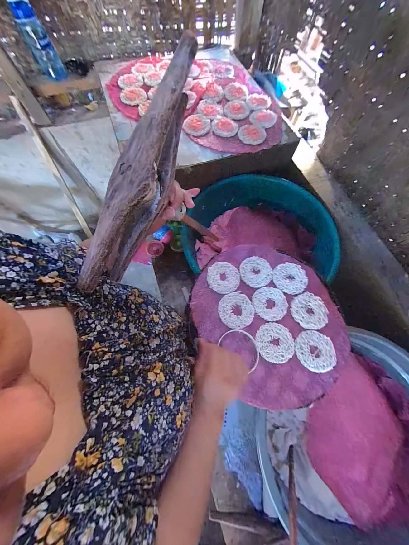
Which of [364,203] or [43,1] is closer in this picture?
[364,203]

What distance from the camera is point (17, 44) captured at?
74.6 centimetres

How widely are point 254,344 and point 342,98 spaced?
82.1 cm

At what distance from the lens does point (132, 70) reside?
2.162 ft

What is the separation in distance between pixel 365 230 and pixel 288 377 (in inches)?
22.10

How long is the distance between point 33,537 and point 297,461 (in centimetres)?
50.0

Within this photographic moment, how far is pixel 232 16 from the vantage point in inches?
32.27

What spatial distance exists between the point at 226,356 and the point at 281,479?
1.181 feet

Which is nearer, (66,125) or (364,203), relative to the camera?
(364,203)

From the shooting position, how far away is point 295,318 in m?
0.422

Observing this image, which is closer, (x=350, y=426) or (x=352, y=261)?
(x=350, y=426)

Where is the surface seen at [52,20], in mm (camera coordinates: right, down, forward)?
(-603, -999, 728)

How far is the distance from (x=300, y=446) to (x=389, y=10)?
1.059m

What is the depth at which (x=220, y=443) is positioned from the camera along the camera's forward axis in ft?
1.568

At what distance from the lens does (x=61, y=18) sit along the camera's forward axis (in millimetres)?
735

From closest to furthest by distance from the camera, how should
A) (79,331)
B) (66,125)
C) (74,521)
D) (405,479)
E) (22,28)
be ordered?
(74,521)
(79,331)
(405,479)
(22,28)
(66,125)

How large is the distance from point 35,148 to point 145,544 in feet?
4.531

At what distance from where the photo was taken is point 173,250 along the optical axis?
2.152 feet

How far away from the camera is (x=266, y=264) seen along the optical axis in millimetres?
474

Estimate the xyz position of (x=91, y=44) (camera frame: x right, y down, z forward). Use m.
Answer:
(-0.492, -0.996, 0.803)

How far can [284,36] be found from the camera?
0.730 meters

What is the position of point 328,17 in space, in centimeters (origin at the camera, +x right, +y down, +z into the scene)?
(38.7, -79.6, 57.3)

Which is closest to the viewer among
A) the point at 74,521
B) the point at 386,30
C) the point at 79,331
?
the point at 74,521
